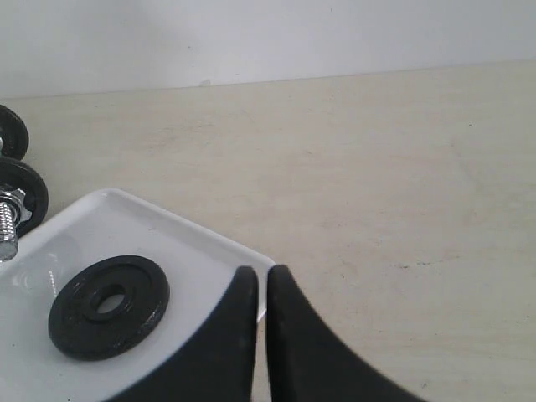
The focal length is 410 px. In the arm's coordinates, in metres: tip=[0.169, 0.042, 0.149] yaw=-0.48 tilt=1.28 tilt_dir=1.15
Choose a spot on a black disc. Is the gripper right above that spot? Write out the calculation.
Black disc: at (88, 334)
Going straight down, the gripper lands: below the image
Error right in the image ≈ -0.154 m
Error up in the image ≈ 0.099 m
Image right, in the arm's axes = (cos(yaw), sin(yaw)) = (cos(-0.48), sin(-0.48)) = (0.887, -0.462)
Image up, in the arm's axes = (-sin(yaw), cos(yaw)) = (0.462, 0.887)
Move = error right · image right + error up · image up = -0.154 · (0.887, -0.462) + 0.099 · (0.462, 0.887) = (-0.091, 0.159) m
Goal = tip + move = (0.169, 0.042) + (-0.091, 0.159) = (0.078, 0.201) m
Length of the move = √((-0.091)² + 0.159²) = 0.183 m
Lined up (within 0.02 m)? 0.183 ≥ 0.02, so no
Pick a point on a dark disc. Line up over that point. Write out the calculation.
Dark disc: at (18, 175)
Going straight down, the gripper lands: below the image
Error right in the image ≈ -0.257 m
Error up in the image ≈ 0.249 m
Image right, in the arm's axes = (cos(yaw), sin(yaw)) = (cos(-0.48), sin(-0.48)) = (0.887, -0.462)
Image up, in the arm's axes = (-sin(yaw), cos(yaw)) = (0.462, 0.887)
Move = error right · image right + error up · image up = -0.257 · (0.887, -0.462) + 0.249 · (0.462, 0.887) = (-0.113, 0.340) m
Goal = tip + move = (0.169, 0.042) + (-0.113, 0.340) = (0.056, 0.382) m
Length of the move = √((-0.113)² + 0.340²) = 0.358 m
Already lined up (within 0.02 m)? 0.358 ≥ 0.02, so no
